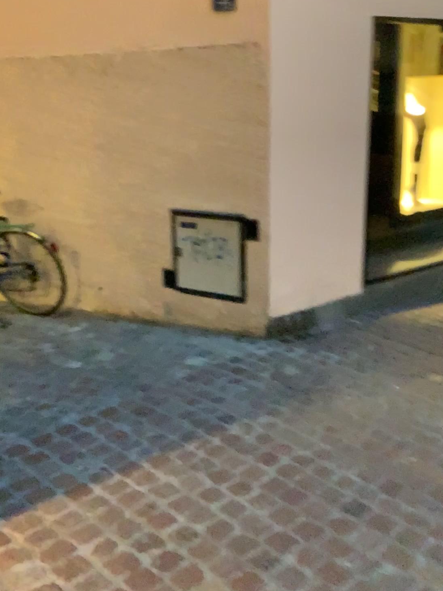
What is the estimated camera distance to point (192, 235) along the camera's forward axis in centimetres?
402

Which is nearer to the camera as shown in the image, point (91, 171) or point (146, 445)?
point (146, 445)

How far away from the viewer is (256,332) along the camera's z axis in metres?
3.96

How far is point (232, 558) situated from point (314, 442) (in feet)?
2.68

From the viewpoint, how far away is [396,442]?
2773 millimetres

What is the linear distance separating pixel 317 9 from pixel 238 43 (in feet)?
1.58

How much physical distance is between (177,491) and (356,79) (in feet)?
8.67

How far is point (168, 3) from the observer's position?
3669 mm

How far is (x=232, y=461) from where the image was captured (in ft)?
8.61

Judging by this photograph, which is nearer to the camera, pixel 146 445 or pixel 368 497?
pixel 368 497

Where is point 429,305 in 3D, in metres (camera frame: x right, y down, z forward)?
(1.43, 0.07, 4.50)

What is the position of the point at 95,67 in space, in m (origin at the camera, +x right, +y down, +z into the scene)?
(-0.80, -1.44, 4.06)

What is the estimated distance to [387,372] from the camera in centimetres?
349

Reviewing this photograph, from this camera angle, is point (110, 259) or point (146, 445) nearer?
point (146, 445)

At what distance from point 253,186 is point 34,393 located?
64.6 inches

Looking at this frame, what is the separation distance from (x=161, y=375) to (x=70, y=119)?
1.92 m

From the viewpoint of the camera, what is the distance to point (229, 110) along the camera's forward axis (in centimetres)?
366

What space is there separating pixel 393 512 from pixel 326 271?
6.54 ft

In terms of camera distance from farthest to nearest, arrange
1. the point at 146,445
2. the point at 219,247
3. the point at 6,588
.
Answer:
the point at 219,247
the point at 146,445
the point at 6,588

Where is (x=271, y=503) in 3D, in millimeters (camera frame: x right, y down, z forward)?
(177, 734, 2341)

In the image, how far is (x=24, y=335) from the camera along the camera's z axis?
4308 millimetres

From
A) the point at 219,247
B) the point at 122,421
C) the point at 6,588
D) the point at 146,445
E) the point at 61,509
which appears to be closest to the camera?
the point at 6,588

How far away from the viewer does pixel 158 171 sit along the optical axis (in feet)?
13.2
